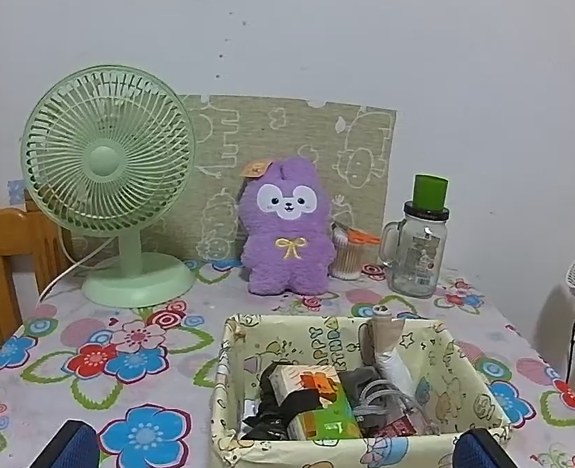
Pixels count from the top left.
(1) Tell me: the surface at (x=52, y=159) or the surface at (x=524, y=67), which is nearer the camera?
Solution: the surface at (x=52, y=159)
(2) From the camera, how far is the surface at (x=46, y=139)?
Solution: ~17.6 inches
(3) Guess how far the surface at (x=130, y=319) is from the lens.
Solution: ~21.0 inches
